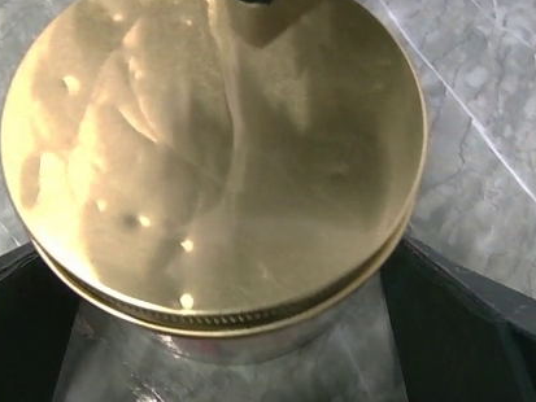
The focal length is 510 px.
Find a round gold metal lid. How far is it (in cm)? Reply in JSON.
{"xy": [213, 153], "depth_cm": 9.2}
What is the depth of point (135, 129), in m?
0.09
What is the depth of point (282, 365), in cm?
14.0
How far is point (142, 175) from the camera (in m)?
0.09
